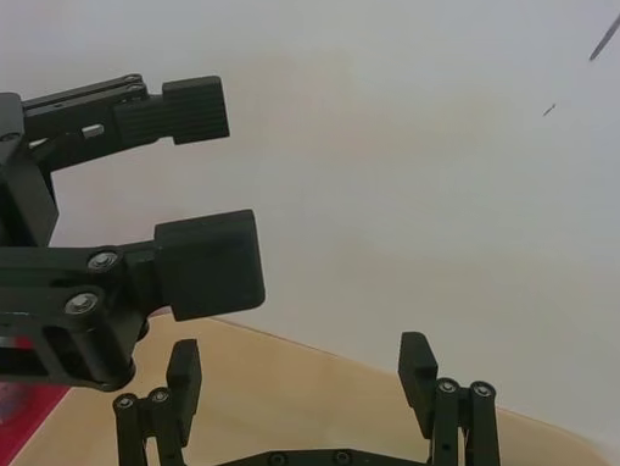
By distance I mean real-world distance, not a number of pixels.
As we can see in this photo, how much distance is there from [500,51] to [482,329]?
6.48 inches

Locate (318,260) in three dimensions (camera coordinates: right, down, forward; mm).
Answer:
(5, 18, 305)

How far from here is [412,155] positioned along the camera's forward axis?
0.25m

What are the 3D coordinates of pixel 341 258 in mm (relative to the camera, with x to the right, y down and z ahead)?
(19, 16, 299)

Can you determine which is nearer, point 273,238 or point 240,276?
point 240,276

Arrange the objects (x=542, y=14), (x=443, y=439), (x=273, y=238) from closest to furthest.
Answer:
(x=443, y=439)
(x=542, y=14)
(x=273, y=238)

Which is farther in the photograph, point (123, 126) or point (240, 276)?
point (123, 126)

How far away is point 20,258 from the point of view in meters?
0.09

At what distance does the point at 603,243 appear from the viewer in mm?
244

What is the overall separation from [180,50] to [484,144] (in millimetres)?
160

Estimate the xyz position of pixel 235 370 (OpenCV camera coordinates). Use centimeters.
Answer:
(-5.8, 10.7, 36.9)

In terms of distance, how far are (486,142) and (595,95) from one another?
46 mm

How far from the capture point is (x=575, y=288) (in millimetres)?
263

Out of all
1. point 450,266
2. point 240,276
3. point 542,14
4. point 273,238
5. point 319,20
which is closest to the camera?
point 240,276

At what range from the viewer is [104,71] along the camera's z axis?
0.27m

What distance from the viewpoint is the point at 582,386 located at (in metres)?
0.30

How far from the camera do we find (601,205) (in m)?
0.23

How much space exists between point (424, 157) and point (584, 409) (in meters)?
0.20

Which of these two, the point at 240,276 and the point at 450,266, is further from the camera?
the point at 450,266

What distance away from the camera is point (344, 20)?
0.718 ft

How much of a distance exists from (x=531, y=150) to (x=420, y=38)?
0.07m

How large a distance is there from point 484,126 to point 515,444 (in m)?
0.23

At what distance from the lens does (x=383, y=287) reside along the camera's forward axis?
302 millimetres
